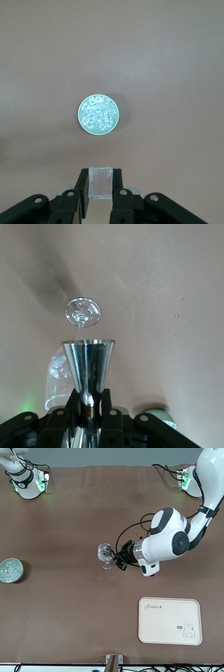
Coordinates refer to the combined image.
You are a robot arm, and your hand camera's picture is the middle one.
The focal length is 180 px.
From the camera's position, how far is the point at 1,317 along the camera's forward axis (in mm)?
357

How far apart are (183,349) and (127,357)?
135mm

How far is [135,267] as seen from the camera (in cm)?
29.9

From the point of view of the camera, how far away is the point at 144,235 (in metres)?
0.267

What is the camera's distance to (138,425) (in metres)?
0.107

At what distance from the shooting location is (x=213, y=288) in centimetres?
33.1

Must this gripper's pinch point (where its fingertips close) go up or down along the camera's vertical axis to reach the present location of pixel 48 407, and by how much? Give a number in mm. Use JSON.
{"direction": "down", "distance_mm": 20}

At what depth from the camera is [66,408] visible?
0.403ft

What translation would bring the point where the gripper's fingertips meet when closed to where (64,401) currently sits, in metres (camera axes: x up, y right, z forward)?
(-0.013, -0.036, 0.046)

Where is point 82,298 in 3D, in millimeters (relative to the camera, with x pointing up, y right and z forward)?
(69, -54, 335)

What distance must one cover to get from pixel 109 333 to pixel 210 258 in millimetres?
223

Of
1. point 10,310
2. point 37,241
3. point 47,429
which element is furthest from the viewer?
point 10,310

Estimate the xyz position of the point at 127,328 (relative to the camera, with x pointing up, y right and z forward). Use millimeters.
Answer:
(16, 32, 389)

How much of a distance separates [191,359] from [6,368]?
48.7 cm

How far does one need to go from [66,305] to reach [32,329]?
4.10 inches

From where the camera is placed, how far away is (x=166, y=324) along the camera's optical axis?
0.384 meters

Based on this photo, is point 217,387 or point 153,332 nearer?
point 153,332

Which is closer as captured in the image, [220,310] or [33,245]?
[33,245]

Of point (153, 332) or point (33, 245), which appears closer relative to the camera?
point (33, 245)

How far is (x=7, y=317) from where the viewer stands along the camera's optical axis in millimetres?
359

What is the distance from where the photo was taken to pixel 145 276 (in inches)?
12.19

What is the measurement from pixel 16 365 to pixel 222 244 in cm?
50.8

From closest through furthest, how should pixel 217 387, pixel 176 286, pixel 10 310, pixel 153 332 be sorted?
pixel 176 286 < pixel 10 310 < pixel 153 332 < pixel 217 387

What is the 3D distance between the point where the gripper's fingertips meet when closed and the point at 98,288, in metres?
0.218

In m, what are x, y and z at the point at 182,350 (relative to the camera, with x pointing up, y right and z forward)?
(-0.035, 0.169, 0.442)

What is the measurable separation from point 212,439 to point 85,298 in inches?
37.22

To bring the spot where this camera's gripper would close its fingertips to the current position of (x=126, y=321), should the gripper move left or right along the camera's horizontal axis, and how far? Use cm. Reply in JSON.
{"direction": "right", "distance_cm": 4.8}
